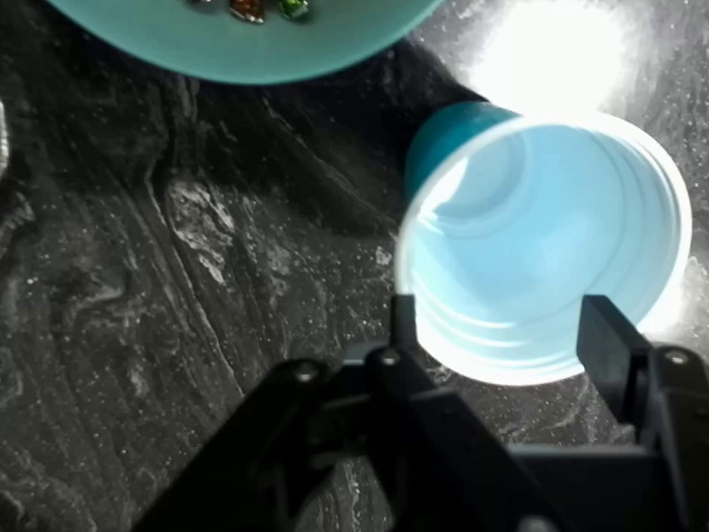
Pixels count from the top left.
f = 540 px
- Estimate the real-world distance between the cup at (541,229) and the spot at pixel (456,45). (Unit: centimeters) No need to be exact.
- Roughly 9 centimeters.
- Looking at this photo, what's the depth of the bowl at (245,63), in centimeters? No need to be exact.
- Maybe 19 centimeters.
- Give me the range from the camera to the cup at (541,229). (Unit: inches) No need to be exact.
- About 10 inches.
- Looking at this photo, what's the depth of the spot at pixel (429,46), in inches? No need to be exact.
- Looks like 10 inches.
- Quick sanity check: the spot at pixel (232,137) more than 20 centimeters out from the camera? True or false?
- true
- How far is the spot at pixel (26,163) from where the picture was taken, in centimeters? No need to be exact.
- Around 26 centimeters.
